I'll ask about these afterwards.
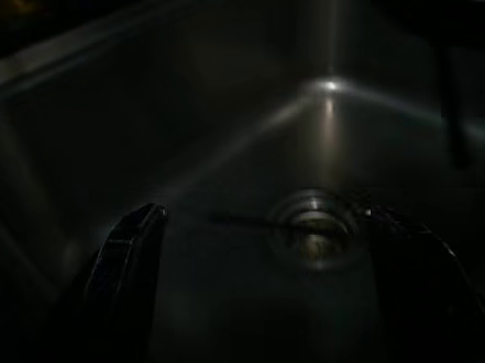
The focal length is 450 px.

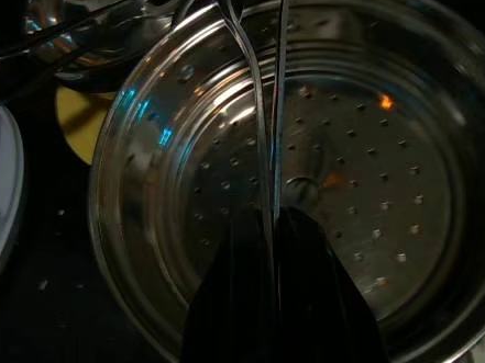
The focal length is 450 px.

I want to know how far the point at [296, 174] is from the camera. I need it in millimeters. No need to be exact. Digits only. 263
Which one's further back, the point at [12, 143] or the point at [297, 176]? point at [12, 143]
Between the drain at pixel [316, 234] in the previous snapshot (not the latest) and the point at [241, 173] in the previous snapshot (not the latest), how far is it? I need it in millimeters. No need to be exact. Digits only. 118
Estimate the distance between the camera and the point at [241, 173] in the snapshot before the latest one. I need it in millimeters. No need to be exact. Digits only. 529
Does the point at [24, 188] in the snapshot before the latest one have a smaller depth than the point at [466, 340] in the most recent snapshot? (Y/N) N.
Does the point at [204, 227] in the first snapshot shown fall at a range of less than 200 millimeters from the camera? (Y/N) N.
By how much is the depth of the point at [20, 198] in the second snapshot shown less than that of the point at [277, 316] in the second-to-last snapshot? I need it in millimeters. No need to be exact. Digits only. 83
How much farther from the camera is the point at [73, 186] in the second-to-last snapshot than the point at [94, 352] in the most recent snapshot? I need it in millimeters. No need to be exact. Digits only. 129
